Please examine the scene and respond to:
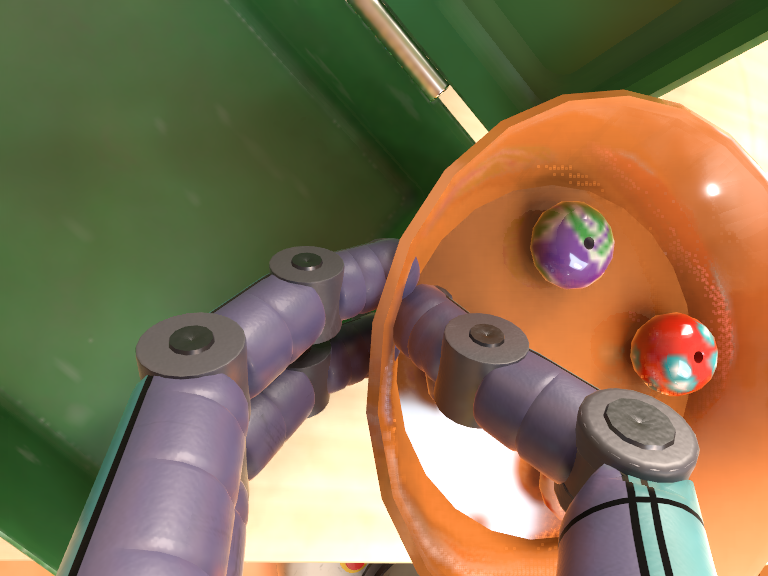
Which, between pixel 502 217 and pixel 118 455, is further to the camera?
pixel 502 217

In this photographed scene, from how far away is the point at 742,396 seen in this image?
0.122 m

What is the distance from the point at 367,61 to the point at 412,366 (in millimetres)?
117

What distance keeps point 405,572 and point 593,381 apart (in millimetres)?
797

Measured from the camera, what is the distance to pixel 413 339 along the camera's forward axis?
84mm

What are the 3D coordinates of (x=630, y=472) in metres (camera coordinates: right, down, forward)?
(0.027, 0.020, 0.060)

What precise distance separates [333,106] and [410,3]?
54 mm

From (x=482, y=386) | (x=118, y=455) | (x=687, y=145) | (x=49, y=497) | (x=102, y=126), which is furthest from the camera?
(x=102, y=126)

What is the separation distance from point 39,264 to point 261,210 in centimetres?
7.4

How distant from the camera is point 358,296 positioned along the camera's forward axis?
0.080m

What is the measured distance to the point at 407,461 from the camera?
9.6cm

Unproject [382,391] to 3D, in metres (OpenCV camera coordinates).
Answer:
(0.000, 0.015, 0.081)

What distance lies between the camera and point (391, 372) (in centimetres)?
9.0

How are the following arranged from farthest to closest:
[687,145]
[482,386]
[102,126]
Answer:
[102,126], [687,145], [482,386]

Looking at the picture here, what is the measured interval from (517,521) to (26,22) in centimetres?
20.6

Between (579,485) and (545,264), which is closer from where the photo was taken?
(579,485)

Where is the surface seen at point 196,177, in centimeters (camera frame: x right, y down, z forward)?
(-6.6, -3.9, 19.6)

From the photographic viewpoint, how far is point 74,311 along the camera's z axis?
0.598ft

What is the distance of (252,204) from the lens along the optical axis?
202 millimetres

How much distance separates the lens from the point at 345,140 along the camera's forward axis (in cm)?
21.4

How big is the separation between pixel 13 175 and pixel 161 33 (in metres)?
0.068

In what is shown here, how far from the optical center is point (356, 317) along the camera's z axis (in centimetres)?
9.9

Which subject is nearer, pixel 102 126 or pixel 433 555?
pixel 433 555
